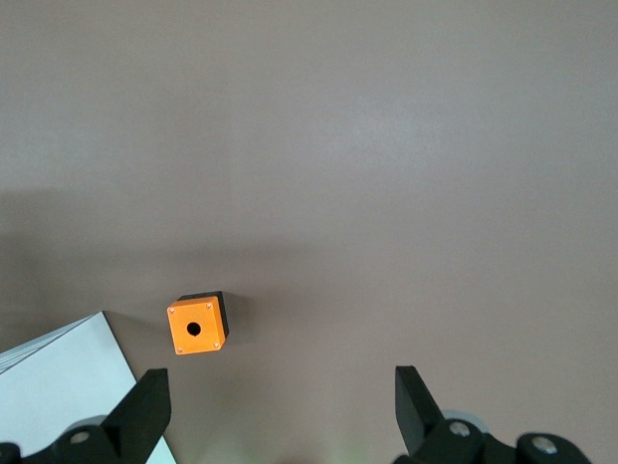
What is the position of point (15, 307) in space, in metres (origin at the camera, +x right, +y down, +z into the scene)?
(-0.505, 0.130, 0.655)

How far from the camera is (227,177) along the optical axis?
616mm

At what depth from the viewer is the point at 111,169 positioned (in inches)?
24.36

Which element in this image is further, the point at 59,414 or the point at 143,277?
the point at 143,277

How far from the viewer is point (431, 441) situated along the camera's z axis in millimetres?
102

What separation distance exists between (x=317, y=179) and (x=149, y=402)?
50.5cm

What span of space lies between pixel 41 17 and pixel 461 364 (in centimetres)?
87.3

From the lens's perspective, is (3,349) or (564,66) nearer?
(564,66)

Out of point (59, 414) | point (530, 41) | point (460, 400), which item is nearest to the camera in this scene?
point (59, 414)

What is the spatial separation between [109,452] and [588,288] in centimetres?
73.1

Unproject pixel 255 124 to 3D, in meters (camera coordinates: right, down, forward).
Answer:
(-0.084, -0.167, 0.603)

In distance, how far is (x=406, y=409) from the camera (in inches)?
5.30

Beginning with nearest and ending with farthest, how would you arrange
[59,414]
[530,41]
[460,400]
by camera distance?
[59,414]
[530,41]
[460,400]

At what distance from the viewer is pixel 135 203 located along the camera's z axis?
625 mm

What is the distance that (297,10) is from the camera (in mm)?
577

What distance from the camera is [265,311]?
2.116 ft

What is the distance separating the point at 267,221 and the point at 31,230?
15.61 inches

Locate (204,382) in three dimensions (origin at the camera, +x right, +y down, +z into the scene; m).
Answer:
(-0.182, 0.263, 0.666)

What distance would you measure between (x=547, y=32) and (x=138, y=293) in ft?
2.501

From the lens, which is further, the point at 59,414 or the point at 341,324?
the point at 341,324

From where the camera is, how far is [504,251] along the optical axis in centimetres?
61.9

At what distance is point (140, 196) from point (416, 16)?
20.14 inches

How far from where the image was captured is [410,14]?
1.880ft
